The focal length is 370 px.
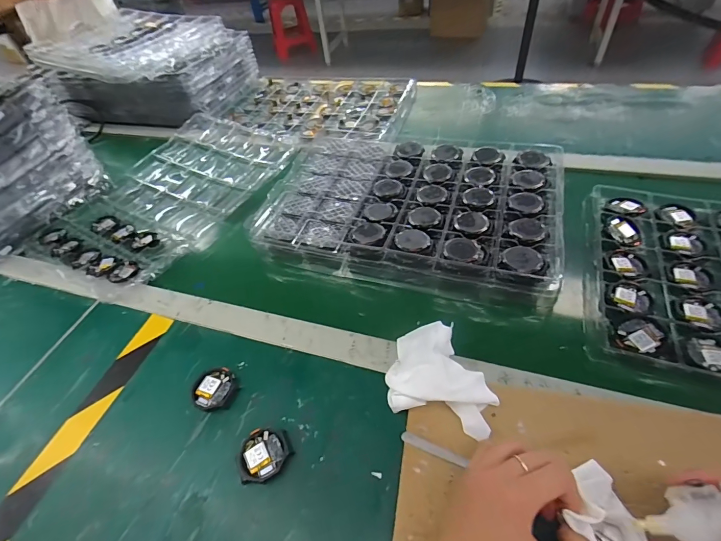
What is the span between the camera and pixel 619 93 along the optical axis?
77.0 cm

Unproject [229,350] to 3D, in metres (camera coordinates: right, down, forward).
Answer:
(-0.165, 0.101, 0.460)

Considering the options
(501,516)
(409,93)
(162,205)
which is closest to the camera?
(501,516)

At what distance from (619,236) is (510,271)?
0.19 m

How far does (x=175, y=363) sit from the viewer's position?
17.86 inches

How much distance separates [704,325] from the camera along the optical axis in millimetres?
404

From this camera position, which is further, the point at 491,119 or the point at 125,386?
the point at 491,119

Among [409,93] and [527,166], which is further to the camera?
[409,93]

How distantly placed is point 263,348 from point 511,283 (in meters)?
0.32

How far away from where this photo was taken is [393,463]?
1.153 feet

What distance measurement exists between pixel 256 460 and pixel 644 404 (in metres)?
0.39

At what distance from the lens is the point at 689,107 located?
71.2cm

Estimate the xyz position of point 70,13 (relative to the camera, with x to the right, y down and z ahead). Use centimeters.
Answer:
(-112.5, -99.8, 141.8)

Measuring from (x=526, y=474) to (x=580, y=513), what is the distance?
4.6cm

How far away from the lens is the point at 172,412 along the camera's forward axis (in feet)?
1.35

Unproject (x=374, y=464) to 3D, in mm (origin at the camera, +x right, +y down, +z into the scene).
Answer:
(13, 189, 356)

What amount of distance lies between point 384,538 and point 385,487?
3.8 cm

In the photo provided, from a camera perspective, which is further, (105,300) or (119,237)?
(119,237)

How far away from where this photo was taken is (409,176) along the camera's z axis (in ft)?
1.99

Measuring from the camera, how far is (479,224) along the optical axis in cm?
50.7

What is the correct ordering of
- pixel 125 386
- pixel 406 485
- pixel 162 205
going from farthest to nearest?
pixel 162 205, pixel 125 386, pixel 406 485

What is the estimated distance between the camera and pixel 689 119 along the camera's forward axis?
0.72 m

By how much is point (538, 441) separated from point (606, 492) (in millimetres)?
58
